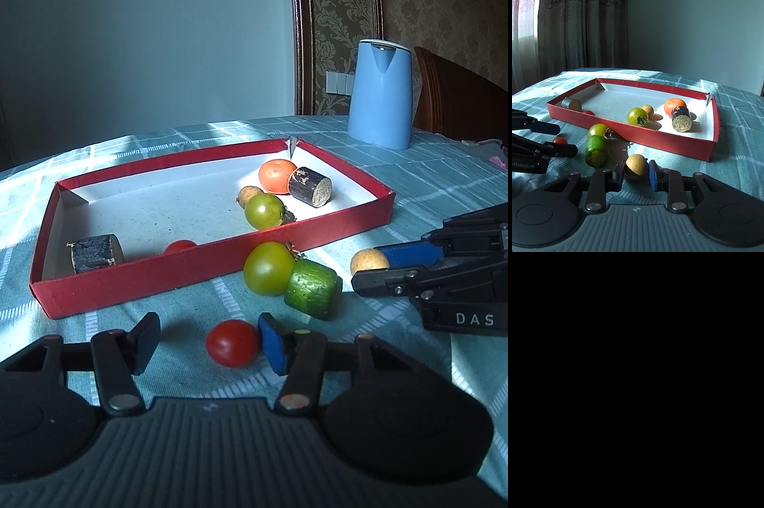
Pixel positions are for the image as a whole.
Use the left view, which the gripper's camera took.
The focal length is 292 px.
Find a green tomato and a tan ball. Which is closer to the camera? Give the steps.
Green tomato: pixel (264, 211), depth ≈ 23.2 cm
Tan ball: pixel (369, 260), depth ≈ 17.8 cm
Comparison: 17.8 < 23.2
Closer: tan ball
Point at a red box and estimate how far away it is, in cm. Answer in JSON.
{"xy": [179, 270], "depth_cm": 18.6}
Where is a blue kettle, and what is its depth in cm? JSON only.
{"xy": [381, 94], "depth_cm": 45.0}
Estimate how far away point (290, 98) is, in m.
1.001
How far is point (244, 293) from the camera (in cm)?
19.2
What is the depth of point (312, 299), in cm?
15.7
